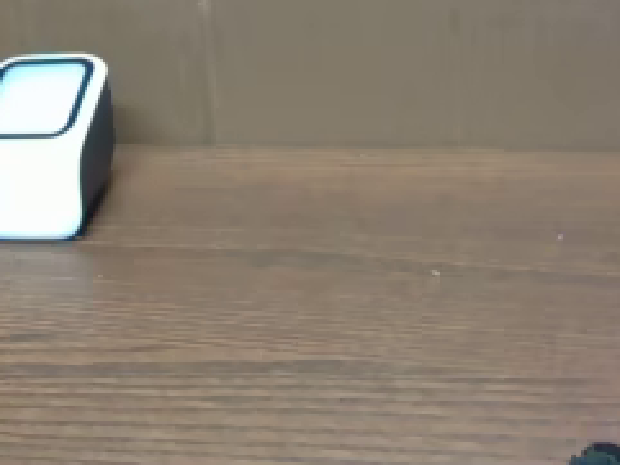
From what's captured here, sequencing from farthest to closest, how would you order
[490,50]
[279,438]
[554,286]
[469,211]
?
[490,50]
[469,211]
[554,286]
[279,438]

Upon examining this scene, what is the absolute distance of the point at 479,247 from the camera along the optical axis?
1.703 ft

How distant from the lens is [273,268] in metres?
0.500

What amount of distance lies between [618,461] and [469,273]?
404mm

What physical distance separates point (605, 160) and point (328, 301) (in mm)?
261

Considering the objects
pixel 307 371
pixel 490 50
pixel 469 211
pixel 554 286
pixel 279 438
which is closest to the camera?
pixel 279 438

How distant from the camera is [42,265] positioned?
505 millimetres

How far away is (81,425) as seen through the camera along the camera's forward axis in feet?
1.244

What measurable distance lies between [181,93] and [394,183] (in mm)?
184

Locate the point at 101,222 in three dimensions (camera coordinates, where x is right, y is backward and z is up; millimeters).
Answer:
(-141, -552, 7)

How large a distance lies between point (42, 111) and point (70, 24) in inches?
5.16

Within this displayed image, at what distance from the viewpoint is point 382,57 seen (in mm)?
617

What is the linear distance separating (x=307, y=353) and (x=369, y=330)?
0.037 metres

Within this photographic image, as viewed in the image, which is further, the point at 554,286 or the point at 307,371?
the point at 554,286

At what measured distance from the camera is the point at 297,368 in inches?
16.42

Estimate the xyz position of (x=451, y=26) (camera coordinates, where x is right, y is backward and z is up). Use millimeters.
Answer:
(96, -599, 144)

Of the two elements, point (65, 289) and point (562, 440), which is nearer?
point (562, 440)

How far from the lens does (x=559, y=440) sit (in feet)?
1.235

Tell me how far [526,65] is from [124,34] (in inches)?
11.61

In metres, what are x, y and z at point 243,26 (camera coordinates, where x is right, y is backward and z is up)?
(-0.051, -0.616, 0.154)

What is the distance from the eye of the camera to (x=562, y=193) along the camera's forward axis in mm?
578

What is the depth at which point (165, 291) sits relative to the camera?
47.8 centimetres

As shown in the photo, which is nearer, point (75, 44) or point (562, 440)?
point (562, 440)
